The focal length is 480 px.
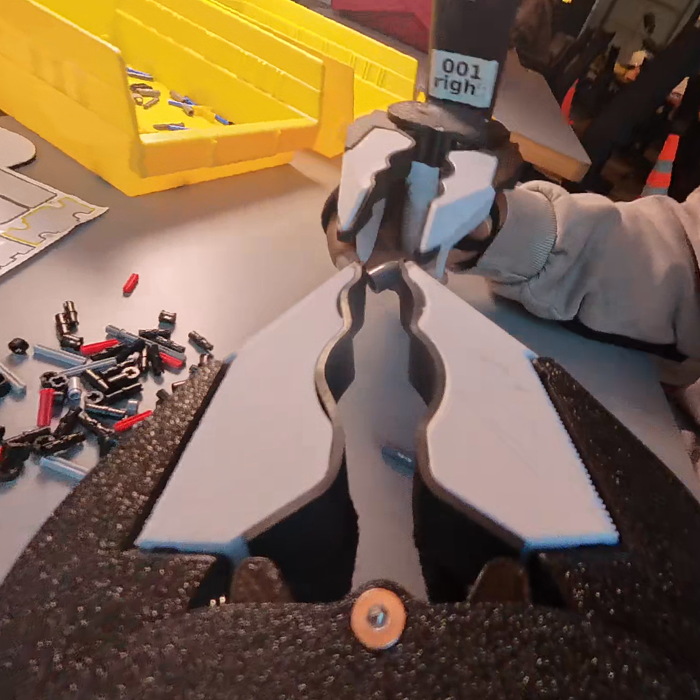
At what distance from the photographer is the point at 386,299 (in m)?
0.359

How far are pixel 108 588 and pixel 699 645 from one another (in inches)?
2.74

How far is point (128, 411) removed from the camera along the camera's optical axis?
0.745 ft

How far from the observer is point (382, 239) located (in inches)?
11.20

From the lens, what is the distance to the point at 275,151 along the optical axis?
429mm

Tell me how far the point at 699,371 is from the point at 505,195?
270mm

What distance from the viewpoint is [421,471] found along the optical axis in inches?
2.93

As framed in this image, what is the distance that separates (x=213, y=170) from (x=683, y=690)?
1.411ft

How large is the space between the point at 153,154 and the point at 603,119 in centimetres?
139.2

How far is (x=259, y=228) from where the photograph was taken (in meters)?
0.381

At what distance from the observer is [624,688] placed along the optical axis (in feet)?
0.155

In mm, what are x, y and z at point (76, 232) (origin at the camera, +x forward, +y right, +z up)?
(314, -172, 77)

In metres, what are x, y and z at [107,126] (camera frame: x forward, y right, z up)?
(0.325, -0.161, 0.152)

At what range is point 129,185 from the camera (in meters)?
0.350

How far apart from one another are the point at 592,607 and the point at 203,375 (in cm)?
7.4

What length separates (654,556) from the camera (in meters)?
0.061

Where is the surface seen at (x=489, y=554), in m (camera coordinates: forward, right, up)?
(0.069, 0.020, -0.029)

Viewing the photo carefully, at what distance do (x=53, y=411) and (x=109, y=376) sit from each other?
1.01 inches
